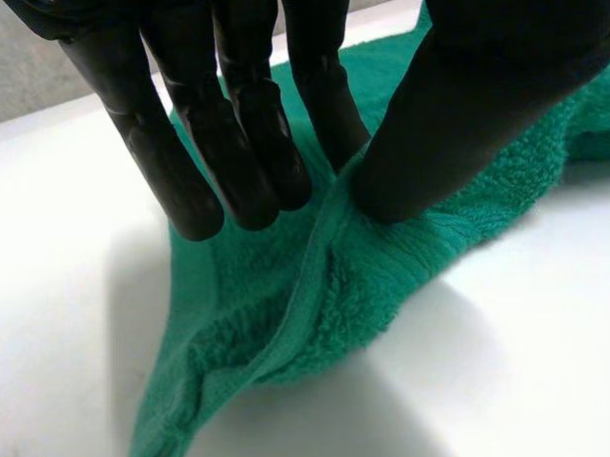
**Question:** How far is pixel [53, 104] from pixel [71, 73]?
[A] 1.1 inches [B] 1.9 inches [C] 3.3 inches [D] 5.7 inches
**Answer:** [B] 1.9 inches

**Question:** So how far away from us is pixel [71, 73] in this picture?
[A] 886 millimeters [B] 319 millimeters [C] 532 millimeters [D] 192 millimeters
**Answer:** [C] 532 millimeters

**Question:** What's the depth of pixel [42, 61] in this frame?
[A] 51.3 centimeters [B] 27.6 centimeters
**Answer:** [A] 51.3 centimeters

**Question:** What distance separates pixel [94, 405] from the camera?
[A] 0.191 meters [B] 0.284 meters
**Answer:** [A] 0.191 meters

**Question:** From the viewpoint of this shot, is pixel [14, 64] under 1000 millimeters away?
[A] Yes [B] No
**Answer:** [A] Yes

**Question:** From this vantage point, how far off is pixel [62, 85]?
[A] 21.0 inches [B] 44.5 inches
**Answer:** [A] 21.0 inches

